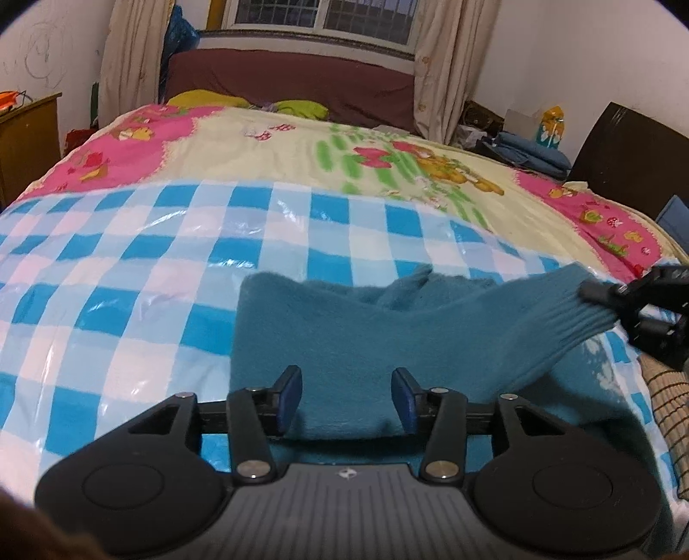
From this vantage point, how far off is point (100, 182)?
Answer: 424 mm
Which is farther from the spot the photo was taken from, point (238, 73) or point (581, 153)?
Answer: point (238, 73)
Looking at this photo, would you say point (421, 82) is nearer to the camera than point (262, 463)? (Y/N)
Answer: N
